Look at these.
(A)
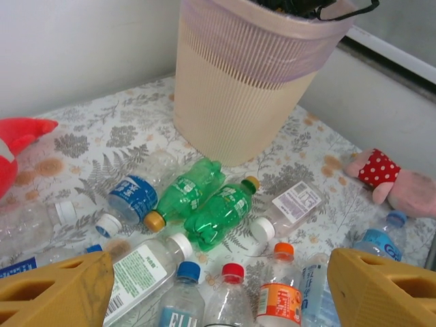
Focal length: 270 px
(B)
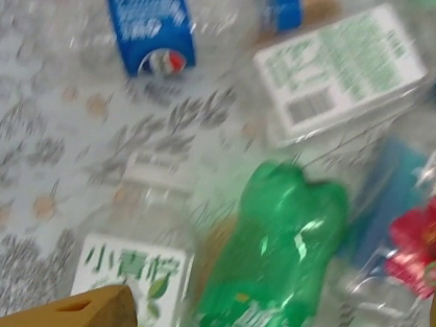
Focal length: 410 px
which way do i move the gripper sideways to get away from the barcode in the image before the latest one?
Right

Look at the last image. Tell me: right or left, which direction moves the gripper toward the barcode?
Right

